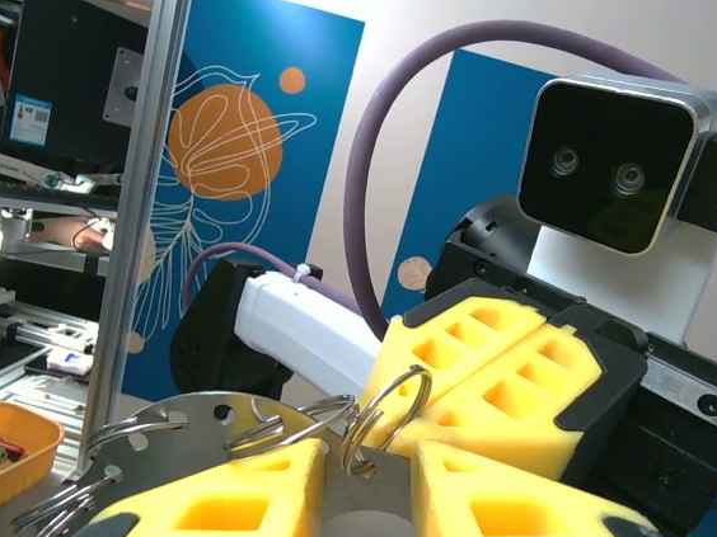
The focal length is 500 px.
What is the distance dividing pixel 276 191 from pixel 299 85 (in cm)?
14.7

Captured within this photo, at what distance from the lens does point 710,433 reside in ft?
0.43

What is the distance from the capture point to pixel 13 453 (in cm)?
73.9

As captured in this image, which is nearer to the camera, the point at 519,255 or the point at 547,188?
the point at 547,188

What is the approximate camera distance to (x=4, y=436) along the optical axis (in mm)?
760

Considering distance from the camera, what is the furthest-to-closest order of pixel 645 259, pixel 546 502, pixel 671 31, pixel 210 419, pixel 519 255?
pixel 671 31 → pixel 519 255 → pixel 645 259 → pixel 210 419 → pixel 546 502

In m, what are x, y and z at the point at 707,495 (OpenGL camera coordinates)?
(0.091, -0.059, -0.127)

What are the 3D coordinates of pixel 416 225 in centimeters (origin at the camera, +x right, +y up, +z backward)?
(8.2, 6.1, -70.9)

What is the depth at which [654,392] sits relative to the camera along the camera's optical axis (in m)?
0.14

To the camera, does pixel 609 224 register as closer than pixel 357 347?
Yes

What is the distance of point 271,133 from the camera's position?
2.302ft

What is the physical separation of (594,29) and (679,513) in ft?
2.25

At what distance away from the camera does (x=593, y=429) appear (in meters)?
0.10

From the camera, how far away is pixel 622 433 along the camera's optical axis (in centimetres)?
14.0

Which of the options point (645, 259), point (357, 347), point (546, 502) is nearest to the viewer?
point (546, 502)

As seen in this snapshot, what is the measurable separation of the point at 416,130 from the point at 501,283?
1.848 ft

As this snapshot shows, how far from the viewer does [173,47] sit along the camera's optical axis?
0.67 meters

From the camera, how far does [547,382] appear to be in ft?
0.37

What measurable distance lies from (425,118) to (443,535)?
0.67 m

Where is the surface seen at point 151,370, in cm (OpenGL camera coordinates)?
(-32.2, -15.9, -77.4)

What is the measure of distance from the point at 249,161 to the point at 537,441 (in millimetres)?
669

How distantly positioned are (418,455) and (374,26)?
2.250 ft

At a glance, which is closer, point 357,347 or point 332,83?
point 357,347
